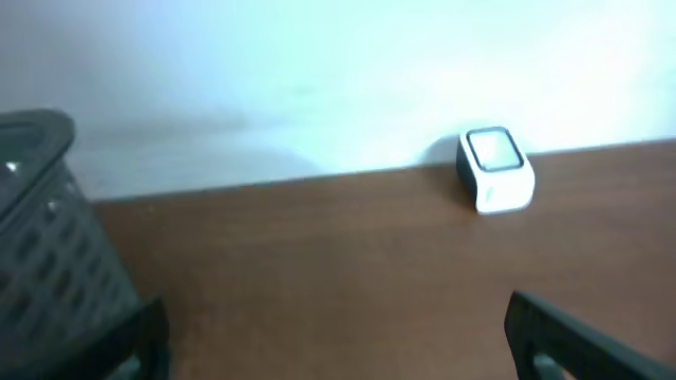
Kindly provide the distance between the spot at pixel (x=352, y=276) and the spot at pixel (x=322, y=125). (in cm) ~26.1 cm
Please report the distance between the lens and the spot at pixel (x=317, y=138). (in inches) ~23.8 in
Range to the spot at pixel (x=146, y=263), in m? ~0.527 m
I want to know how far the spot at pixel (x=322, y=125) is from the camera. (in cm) ~58.9 cm
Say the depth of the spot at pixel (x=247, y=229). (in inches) ~22.2 in
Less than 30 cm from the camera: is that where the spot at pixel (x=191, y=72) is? No
